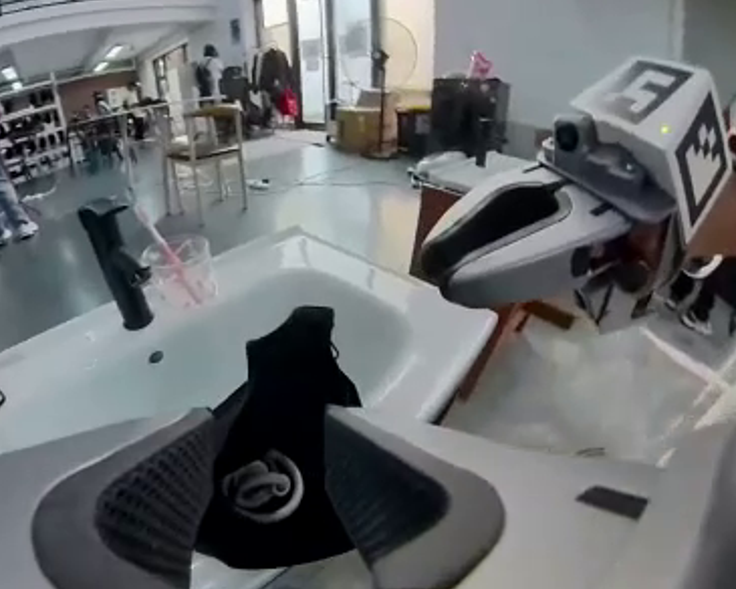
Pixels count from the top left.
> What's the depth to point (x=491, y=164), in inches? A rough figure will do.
approx. 46 in
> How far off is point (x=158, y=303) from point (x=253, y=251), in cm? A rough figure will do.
approx. 19 cm
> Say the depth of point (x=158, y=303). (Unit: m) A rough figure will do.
approx. 0.35 m
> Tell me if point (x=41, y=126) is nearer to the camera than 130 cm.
nope
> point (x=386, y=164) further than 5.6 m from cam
nope
